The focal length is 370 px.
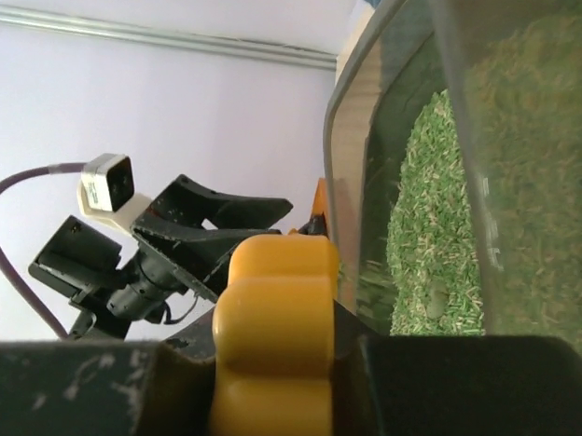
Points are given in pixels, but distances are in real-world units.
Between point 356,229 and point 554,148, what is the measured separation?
0.781ft

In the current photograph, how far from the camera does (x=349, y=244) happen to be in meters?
0.346

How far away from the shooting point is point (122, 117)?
33.85 inches

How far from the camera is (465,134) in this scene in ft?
0.427

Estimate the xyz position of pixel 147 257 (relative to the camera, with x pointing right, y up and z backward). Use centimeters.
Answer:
(-13.5, -3.8, -34.5)

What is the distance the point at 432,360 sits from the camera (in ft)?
0.106

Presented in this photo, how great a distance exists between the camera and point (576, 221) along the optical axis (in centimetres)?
11.7

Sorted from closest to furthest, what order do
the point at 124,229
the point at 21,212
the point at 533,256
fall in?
1. the point at 533,256
2. the point at 124,229
3. the point at 21,212

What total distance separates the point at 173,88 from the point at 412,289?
78.2 cm

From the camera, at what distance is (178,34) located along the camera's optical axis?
2.833ft

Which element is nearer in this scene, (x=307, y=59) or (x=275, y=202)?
(x=275, y=202)

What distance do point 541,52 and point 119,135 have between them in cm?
89.1

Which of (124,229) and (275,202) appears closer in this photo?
(124,229)

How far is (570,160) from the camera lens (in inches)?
4.74

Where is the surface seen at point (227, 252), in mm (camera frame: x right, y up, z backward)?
(-54, -29, -307)

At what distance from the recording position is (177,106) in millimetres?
878

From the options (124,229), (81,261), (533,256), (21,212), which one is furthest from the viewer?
(21,212)

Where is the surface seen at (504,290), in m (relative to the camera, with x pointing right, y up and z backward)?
(0.071, -0.024, -0.120)

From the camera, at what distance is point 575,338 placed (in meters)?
0.113

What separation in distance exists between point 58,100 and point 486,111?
966 millimetres

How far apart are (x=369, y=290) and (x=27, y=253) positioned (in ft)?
2.732

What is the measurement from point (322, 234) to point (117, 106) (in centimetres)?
60.9
